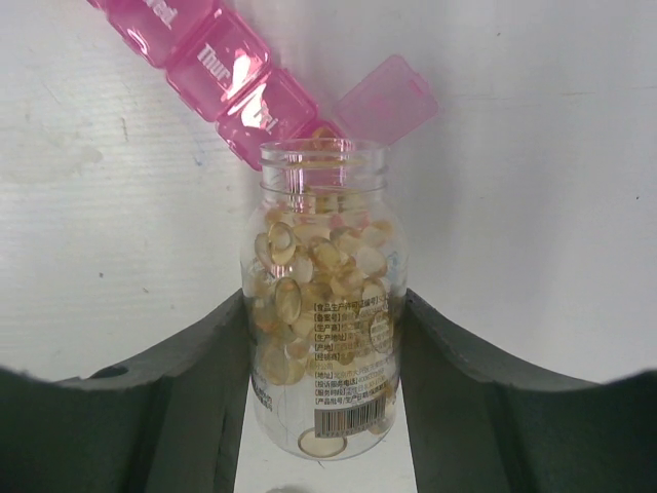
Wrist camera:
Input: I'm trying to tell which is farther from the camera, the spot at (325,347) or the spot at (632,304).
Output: the spot at (632,304)
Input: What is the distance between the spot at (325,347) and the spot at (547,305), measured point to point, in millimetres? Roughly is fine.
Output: 181 mm
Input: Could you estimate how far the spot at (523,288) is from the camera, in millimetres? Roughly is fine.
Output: 230 mm
